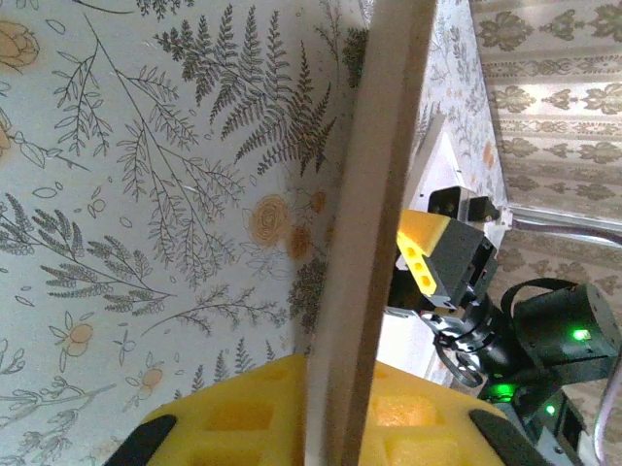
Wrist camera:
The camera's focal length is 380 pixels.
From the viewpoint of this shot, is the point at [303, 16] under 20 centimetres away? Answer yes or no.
No.
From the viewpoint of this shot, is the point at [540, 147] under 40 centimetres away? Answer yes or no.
No.
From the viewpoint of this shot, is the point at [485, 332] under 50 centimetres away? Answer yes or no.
Yes.
